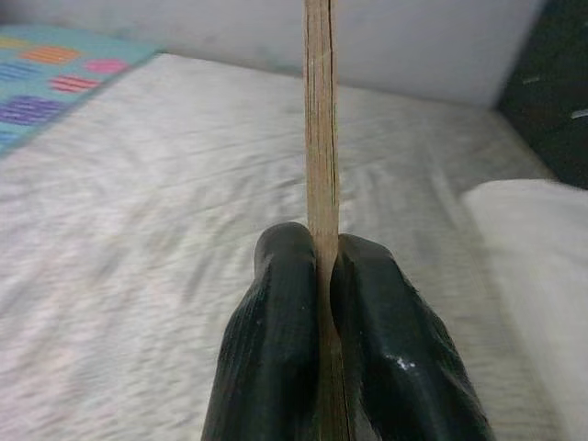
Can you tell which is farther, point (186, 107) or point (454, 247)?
point (186, 107)

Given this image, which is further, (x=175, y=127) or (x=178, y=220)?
(x=175, y=127)

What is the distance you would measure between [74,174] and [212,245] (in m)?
0.33

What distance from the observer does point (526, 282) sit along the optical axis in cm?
55.1

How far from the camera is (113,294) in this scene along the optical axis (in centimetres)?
50.9

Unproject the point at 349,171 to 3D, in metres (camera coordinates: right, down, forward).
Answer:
(0.119, -0.112, 0.856)

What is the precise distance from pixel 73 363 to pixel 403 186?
692 millimetres

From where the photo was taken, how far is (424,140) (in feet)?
3.43

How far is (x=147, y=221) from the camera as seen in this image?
0.63m

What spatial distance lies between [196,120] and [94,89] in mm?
312

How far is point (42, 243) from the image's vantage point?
0.56 m

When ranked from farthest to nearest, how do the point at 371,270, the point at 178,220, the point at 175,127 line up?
the point at 175,127 → the point at 178,220 → the point at 371,270

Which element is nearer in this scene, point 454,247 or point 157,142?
point 454,247

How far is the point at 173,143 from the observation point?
0.84 m

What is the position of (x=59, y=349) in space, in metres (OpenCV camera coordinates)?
(-0.281, 0.152, 0.439)

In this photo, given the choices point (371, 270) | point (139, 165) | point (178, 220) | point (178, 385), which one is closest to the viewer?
point (371, 270)

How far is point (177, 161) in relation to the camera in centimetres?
78.8

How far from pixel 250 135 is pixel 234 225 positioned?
0.34m

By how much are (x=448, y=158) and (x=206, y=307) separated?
2.477 feet

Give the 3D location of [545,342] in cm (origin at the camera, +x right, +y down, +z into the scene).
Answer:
(32.2, 15.9, 48.6)

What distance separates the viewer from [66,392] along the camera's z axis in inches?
15.91

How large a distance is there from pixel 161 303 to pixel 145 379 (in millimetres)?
108

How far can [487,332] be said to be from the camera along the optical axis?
0.56m
